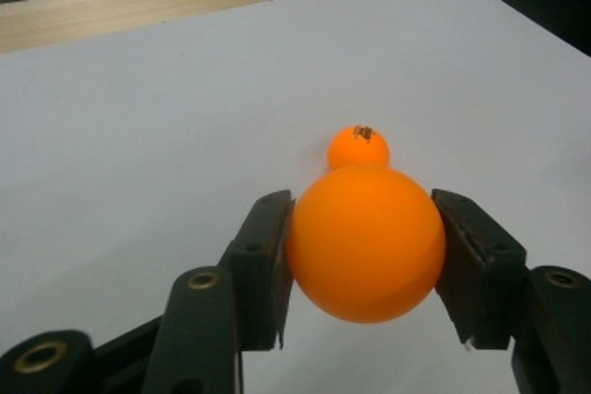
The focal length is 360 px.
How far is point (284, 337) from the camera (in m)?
0.179
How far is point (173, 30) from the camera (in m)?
0.296
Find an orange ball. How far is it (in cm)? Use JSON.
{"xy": [366, 235], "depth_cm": 6.9}
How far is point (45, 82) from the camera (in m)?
0.239
